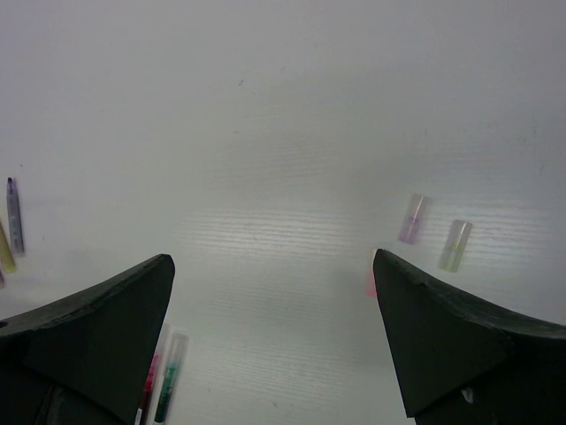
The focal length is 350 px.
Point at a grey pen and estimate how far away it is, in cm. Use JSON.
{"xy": [14, 219], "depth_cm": 43.0}
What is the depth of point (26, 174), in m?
0.439
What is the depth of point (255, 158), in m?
0.328
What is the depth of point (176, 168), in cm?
35.8
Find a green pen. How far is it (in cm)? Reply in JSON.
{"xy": [179, 341], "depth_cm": 33.6}
